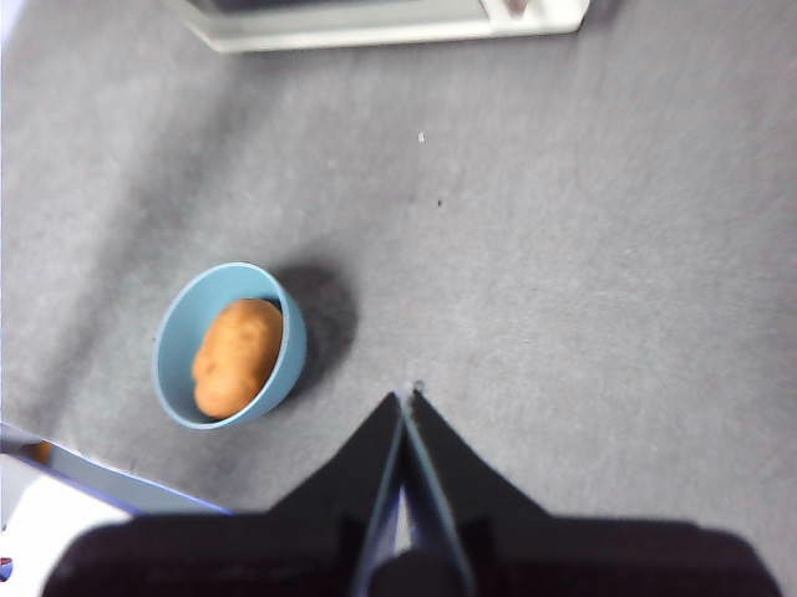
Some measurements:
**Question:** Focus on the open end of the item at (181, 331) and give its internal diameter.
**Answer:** 0.114 m

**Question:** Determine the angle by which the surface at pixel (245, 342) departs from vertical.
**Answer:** 57 degrees

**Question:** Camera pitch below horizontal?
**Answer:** 58 degrees

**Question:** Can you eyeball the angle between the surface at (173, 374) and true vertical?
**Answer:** 16 degrees

